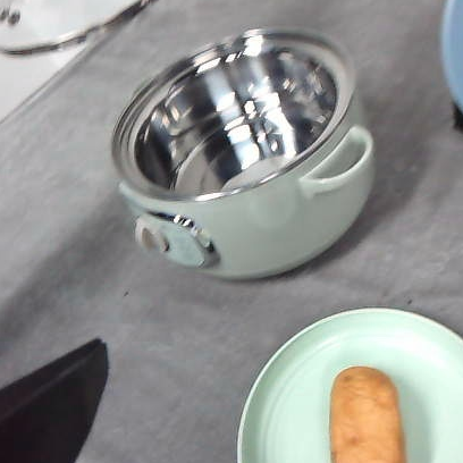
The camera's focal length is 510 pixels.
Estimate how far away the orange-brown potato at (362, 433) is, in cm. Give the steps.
Real size ≈ 5.1 cm
Opposite edges: (329, 436), (402, 430)
Size in the image = sqrt((402 - 329)^2 + (436 - 430)^2) = 73 px
Distance = focal length * real size / size in the image = 510 * 5.1 / 73 = 35.6 cm
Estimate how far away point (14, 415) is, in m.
0.088
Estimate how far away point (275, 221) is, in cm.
43.8
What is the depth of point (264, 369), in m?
0.426
